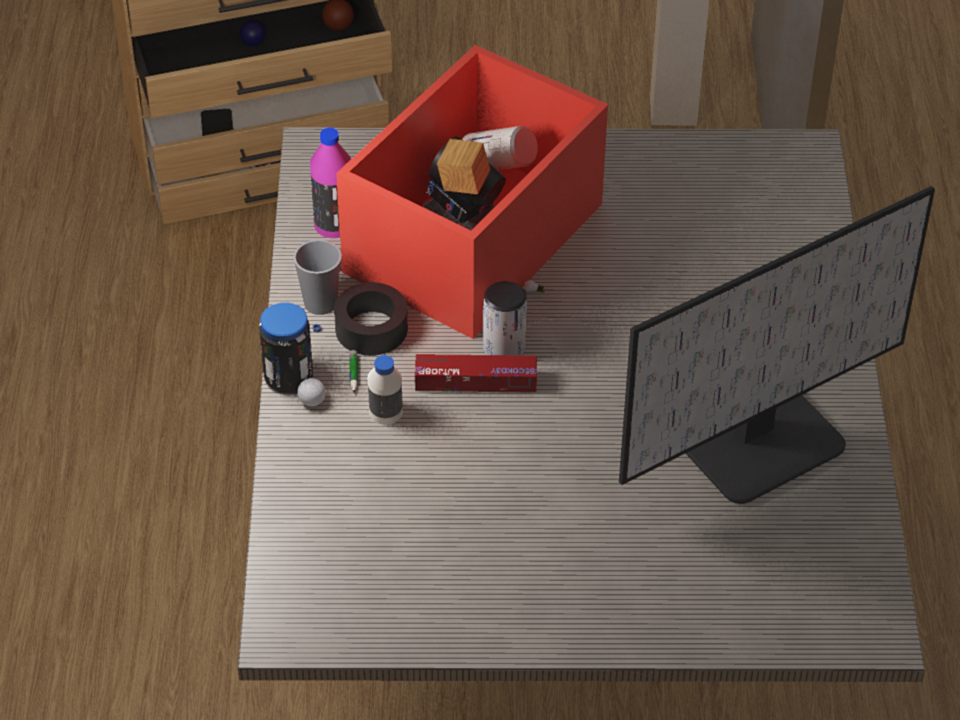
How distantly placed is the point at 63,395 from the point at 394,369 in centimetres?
135.7

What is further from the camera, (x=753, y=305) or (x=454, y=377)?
(x=454, y=377)

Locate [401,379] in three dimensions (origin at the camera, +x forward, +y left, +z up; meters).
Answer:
(3.517, 0.119, -0.030)

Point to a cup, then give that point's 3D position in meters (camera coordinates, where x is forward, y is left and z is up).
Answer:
[318,275], at (3.636, 0.253, 0.132)

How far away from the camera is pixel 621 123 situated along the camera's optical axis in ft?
17.154

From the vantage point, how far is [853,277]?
132.66 inches

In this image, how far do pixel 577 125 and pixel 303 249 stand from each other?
0.479 meters

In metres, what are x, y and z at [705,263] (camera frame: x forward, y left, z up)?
(3.801, -0.369, 0.158)

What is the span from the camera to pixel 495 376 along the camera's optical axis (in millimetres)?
3579

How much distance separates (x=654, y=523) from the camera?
3.431 m

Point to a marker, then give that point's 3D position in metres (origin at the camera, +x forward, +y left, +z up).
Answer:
(353, 369), at (3.620, 0.197, -0.015)

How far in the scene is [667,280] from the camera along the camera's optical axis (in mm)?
3774

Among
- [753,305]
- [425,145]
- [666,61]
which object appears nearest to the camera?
[753,305]

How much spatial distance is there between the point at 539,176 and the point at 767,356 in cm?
49.7

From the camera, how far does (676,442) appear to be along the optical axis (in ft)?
11.124

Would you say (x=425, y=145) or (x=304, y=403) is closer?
(x=304, y=403)

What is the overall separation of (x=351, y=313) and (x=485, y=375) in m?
0.264

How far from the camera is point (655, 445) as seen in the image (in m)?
3.364

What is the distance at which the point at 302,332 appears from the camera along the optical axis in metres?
3.522
